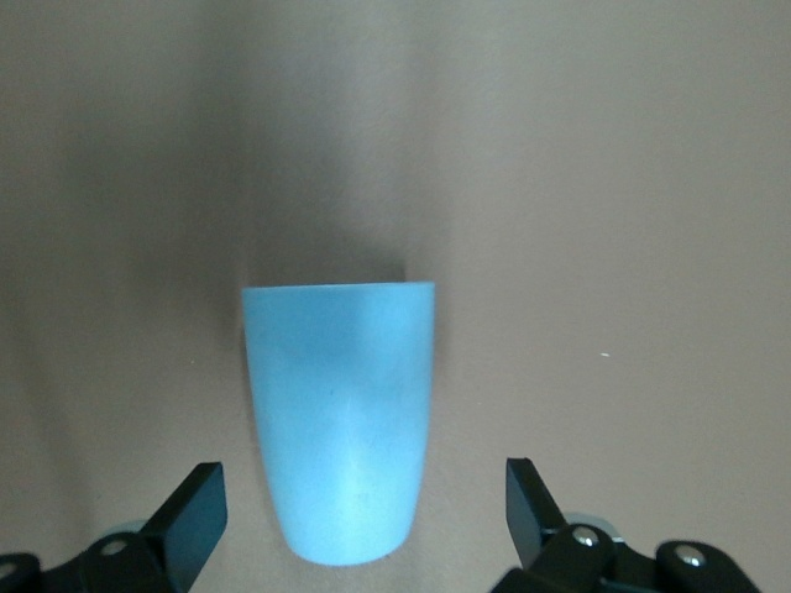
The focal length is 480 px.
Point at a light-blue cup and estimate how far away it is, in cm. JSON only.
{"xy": [339, 352], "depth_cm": 16.7}
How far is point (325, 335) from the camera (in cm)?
16.6
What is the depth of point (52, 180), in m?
0.21
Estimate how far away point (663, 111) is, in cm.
25.6
